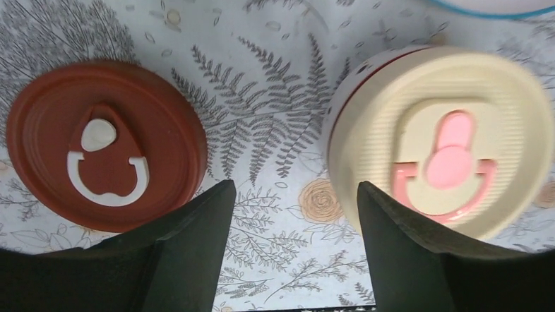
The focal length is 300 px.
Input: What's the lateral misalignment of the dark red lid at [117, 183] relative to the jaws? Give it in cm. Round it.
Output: Left by 12 cm
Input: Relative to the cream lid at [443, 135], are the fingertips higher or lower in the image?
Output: Lower
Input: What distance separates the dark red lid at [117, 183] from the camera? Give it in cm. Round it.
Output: 19 cm
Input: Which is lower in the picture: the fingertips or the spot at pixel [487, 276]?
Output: The spot at pixel [487, 276]
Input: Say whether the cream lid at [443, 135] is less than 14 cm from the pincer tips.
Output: Yes
